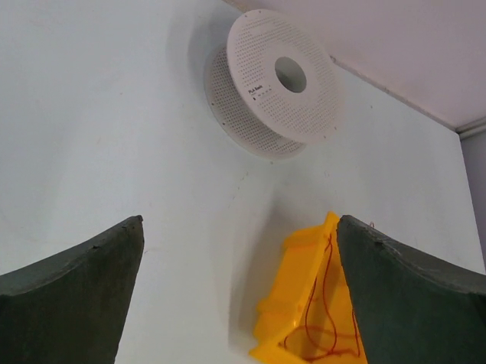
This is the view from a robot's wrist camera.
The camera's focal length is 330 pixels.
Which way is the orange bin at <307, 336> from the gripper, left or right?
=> right
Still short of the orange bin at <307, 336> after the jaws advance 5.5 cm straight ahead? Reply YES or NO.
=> NO.
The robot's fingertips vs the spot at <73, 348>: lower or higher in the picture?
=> Higher.
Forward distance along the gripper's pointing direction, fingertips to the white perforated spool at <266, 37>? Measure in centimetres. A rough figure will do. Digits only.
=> 35
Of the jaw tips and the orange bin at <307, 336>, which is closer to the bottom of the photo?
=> The orange bin at <307, 336>.
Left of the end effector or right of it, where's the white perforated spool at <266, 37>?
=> right
